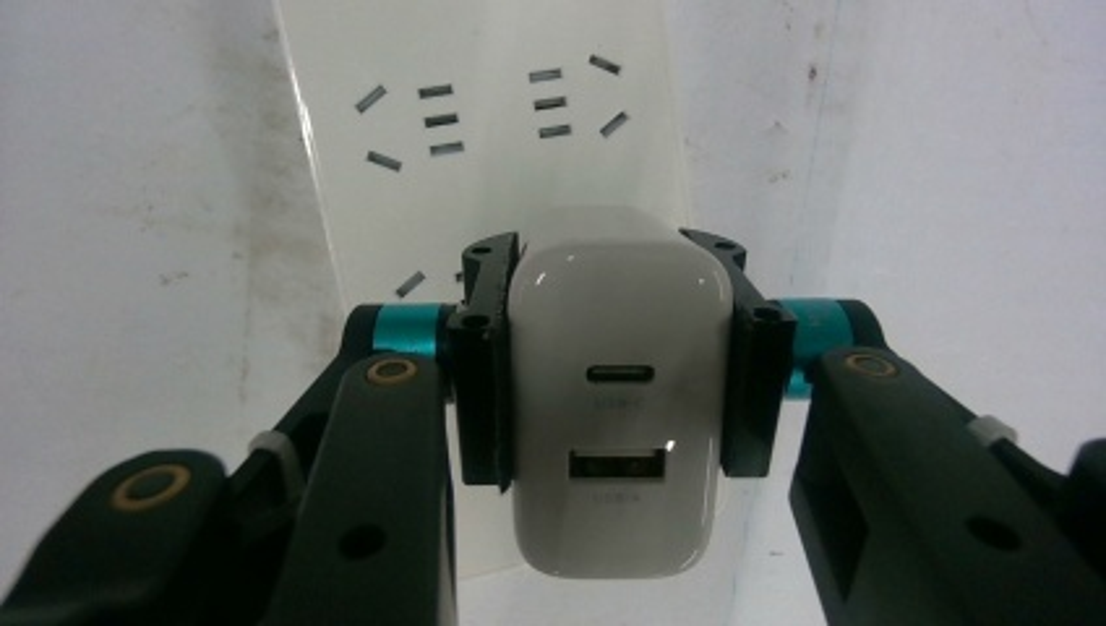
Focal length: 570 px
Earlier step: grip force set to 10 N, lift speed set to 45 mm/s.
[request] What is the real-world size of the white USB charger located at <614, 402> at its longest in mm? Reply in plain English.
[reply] From one end to the other, the white USB charger located at <614, 402> is roughly 63 mm.
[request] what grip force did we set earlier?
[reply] The grip force was set to 10 N.
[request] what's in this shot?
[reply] A black gripper with teal joints holds a white two-port USB charger above a white sheet with small dark slots, on a scuffed white surface.
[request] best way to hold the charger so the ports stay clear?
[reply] Grip it by its two sides
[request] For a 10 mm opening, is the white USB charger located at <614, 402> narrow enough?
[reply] No.
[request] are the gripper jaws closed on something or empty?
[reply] Closed on an object
